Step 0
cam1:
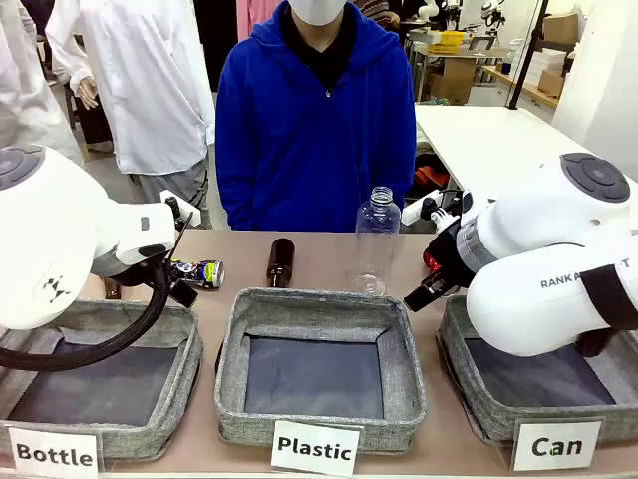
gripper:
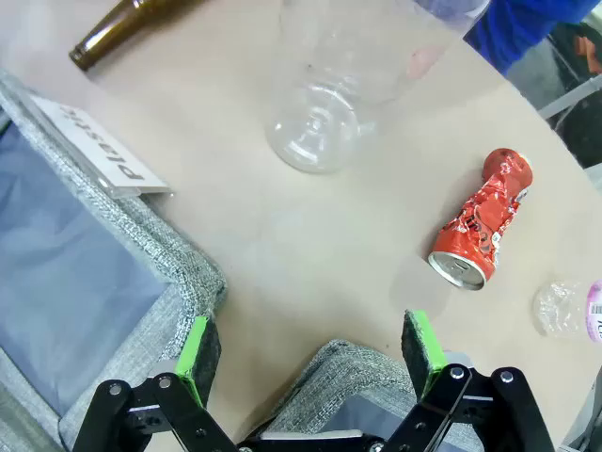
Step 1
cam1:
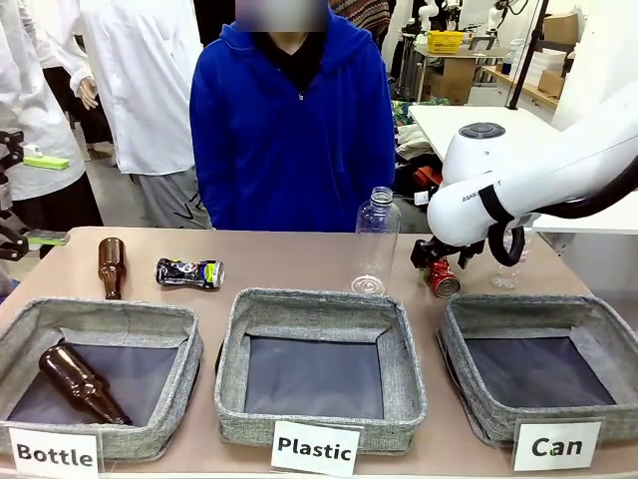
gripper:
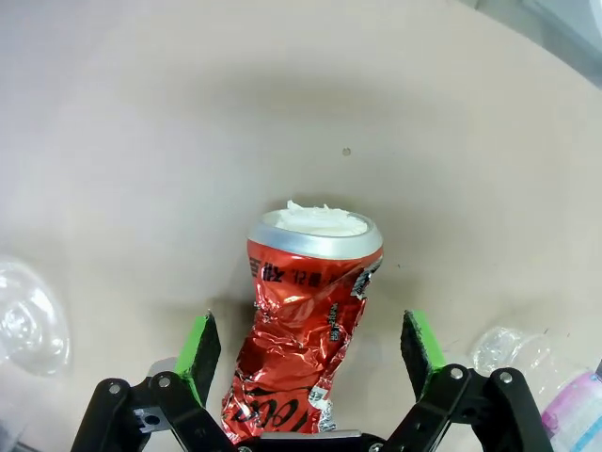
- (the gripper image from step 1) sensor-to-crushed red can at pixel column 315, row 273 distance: 11.4 cm.
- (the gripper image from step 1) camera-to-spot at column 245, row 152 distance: 14.7 cm.
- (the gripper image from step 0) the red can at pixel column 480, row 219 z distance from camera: 24.6 cm.
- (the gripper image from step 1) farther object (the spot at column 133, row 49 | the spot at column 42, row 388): The spot at column 42, row 388.
